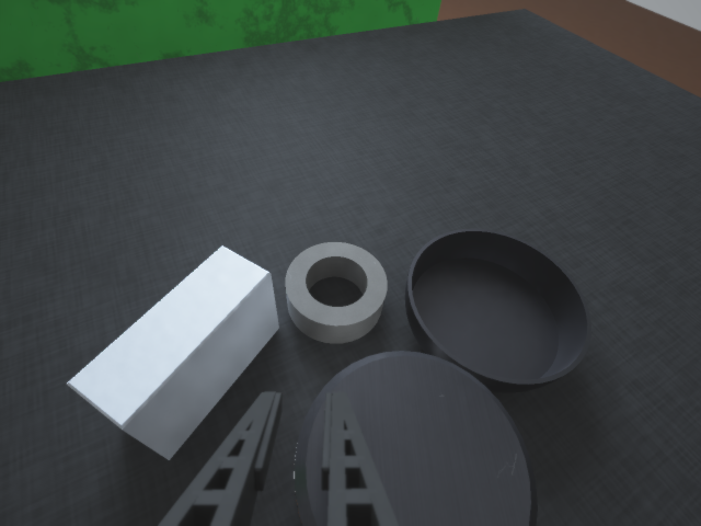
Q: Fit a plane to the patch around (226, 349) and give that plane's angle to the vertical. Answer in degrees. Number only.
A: 0
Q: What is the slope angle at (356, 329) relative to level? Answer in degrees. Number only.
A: 90
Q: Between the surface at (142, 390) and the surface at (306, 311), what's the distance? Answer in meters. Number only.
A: 0.076
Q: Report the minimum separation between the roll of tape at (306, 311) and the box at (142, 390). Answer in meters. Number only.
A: 0.008
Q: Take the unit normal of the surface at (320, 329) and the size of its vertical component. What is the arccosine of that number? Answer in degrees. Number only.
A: 89
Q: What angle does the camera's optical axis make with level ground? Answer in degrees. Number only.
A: 52
